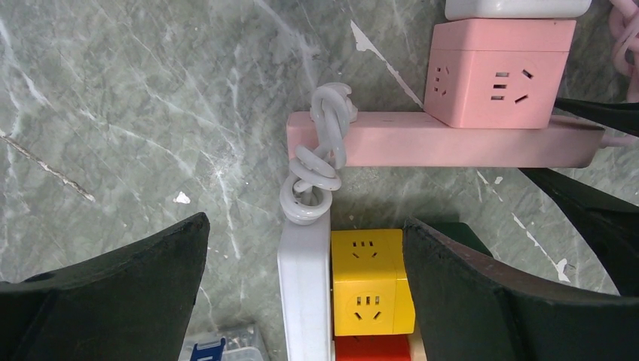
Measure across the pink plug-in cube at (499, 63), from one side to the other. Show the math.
Actual size ≈ 5.9 cm
Edge pixels: (499, 128), (500, 20)
Size in pixels = √((500 − 499)² + (128 − 20)²) = 108 px
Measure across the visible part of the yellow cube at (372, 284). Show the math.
Actual size ≈ 7.6 cm
Edge pixels: (371, 230), (374, 334)
Size in pixels = √((374 − 371)² + (334 − 230)²) = 104 px
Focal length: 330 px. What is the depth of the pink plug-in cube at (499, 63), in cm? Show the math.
Distance from the camera = focal length × actual size / size in pixels = 330 × 5.9 / 108 = 18.0 cm
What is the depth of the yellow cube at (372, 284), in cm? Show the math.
Distance from the camera = focal length × actual size / size in pixels = 330 × 7.6 / 104 = 24.1 cm
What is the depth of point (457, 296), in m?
0.089
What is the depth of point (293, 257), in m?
0.190
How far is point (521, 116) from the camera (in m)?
0.189
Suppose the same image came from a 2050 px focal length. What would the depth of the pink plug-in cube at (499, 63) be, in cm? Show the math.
Distance from the camera = focal length × actual size / size in pixels = 2050 × 5.9 / 108 = 112.0 cm
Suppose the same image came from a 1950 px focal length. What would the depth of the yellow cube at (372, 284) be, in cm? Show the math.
Distance from the camera = focal length × actual size / size in pixels = 1950 × 7.6 / 104 = 142.5 cm
